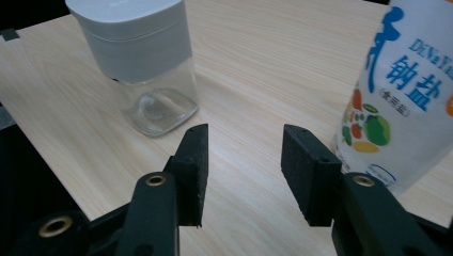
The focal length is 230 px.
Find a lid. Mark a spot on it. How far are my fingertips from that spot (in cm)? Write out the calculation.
Where the fingertips would meet: pixel (244, 141), depth ≈ 11.2 cm
Lid: pixel (119, 19), depth ≈ 15.0 cm
Ahead = object depth − fingertip depth = 15.0 − 11.2 = 3.8 cm
Right of the fingertips ≈ -7.8 cm
Down from the fingertips ≈ -7.7 cm
Total distance = √(ahead² + right² + down²) = √(3.8² + (-7.8)² + (-7.7)²) = 11.6 cm
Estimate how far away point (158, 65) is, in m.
0.18
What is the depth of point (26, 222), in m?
0.29
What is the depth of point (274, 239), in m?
0.16
